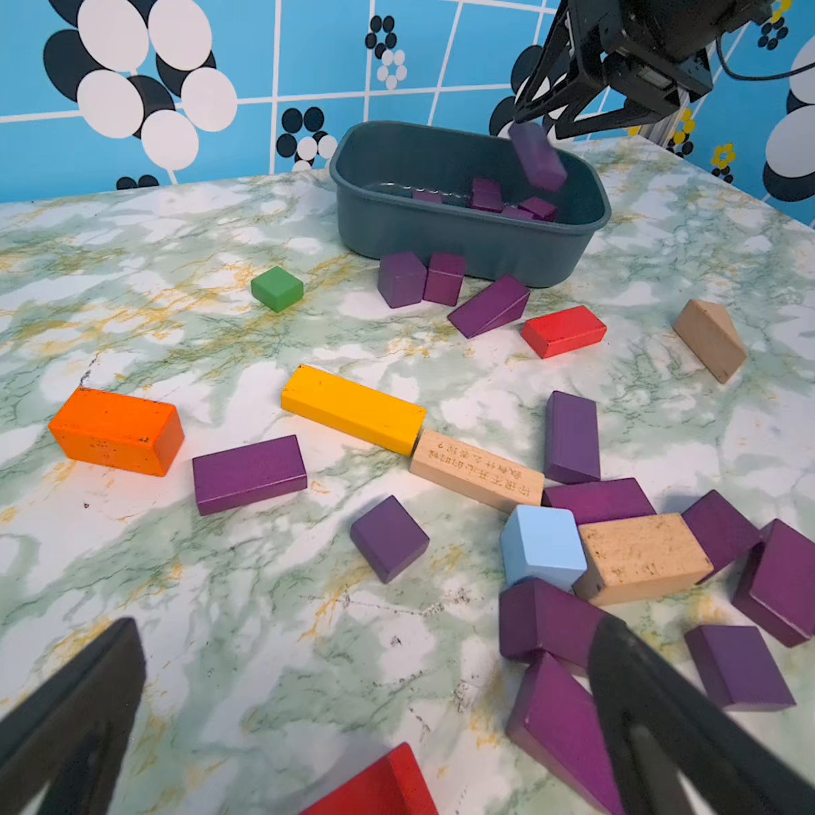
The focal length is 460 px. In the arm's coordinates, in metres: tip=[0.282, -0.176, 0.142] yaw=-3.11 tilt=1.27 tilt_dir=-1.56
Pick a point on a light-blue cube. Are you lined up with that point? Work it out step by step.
Light-blue cube: at (540, 545)
Where the gripper would land if lowered vertically: (330, 758)
Offset right in the image ≈ 0.098 m
Offset up in the image ≈ 0.075 m
Image right, in the arm's axes = (cos(yaw), sin(yaw)) = (cos(-3.11), sin(-3.11)) = (-1.000, -0.032)
Image up, in the arm's axes = (-sin(yaw), cos(yaw)) = (0.032, -1.000)
Move = offset right × image right + offset up × image up = 0.098 × (-1.000, -0.032) + 0.075 × (0.032, -1.000) = (-0.096, -0.078) m
Target = tip + move = (0.282, -0.176) + (-0.096, -0.078) = (0.186, -0.254) m
Length of the move = √((-0.096)² + (-0.078)²) = 0.124 m
Lined up (within 0.02 m)? 0.124 ≥ 0.02, so no
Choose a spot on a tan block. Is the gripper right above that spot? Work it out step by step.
Tan block: at (641, 558)
Where the gripper would land if lowered vertically: (330, 758)
Offset right in the image ≈ 0.148 m
Offset up in the image ≈ 0.070 m
Image right, in the arm's axes = (cos(yaw), sin(yaw)) = (cos(-3.11), sin(-3.11)) = (-1.000, -0.032)
Image up, in the arm's axes = (-sin(yaw), cos(yaw)) = (0.032, -1.000)
Move = offset right × image right + offset up × image up = 0.148 × (-1.000, -0.032) + 0.070 × (0.032, -1.000) = (-0.146, -0.075) m
Target = tip + move = (0.282, -0.176) + (-0.146, -0.075) = (0.136, -0.251) m
Length of the move = √((-0.146)² + (-0.075)²) = 0.164 m
Lined up (within 0.02 m)? 0.164 ≥ 0.02, so no
